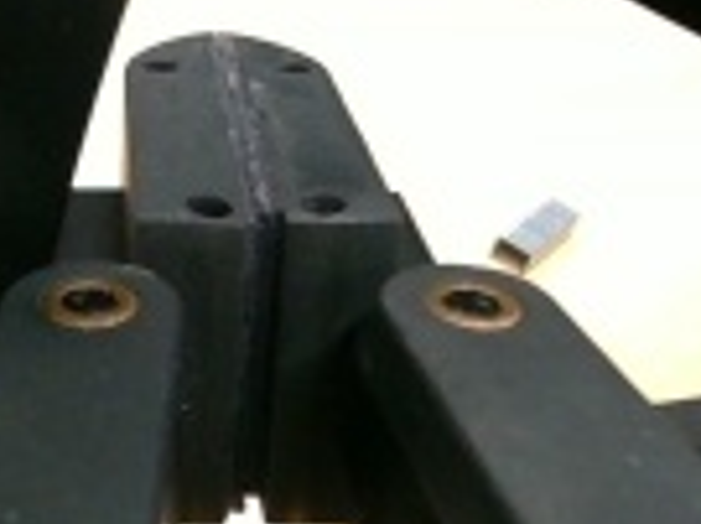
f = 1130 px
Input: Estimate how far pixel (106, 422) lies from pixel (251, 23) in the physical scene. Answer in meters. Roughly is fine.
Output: 0.42
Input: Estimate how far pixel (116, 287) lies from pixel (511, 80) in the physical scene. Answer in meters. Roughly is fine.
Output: 0.41
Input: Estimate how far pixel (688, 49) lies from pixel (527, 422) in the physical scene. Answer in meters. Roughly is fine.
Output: 0.49
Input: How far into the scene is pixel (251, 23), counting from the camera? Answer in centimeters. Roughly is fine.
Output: 46
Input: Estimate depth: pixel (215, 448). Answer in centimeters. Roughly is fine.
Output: 9
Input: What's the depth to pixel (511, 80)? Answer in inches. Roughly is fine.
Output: 19
